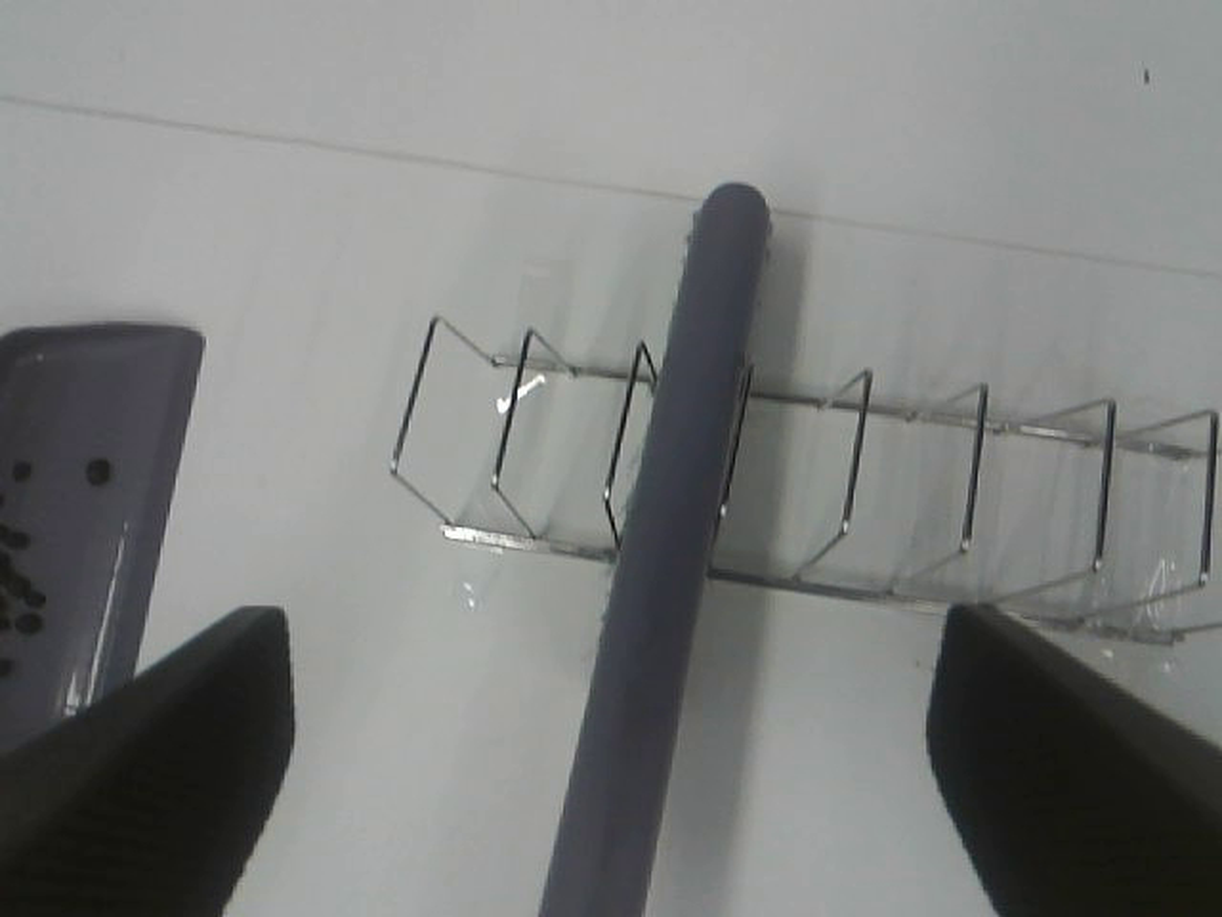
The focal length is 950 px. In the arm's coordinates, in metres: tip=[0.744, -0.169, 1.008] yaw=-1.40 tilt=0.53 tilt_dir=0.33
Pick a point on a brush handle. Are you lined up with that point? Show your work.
Brush handle: at (671, 575)
Going straight down, the gripper lands at: (650, 615)
Gap right in the picture: about 0.007 m
Gap up in the picture: about 0.013 m
Picture right, in the arm's axes = (cos(yaw), sin(yaw)) = (cos(-1.40), sin(-1.40)) = (0.170, -0.985)
Picture up, in the arm's axes = (-sin(yaw), cos(yaw)) = (0.985, 0.170)
Move = gap right * picture right + gap up * picture up = 0.007 * (0.170, -0.985) + 0.013 * (0.985, 0.170) = (0.014, -0.005) m
Target = tip + move = (0.744, -0.169) + (0.014, -0.005) = (0.758, -0.174) m
Length of the move = sqrt(0.014^2 + (-0.005)^2) = 0.015 m
Lined up (within 0.02 m)? 0.015 < 0.02, so yes
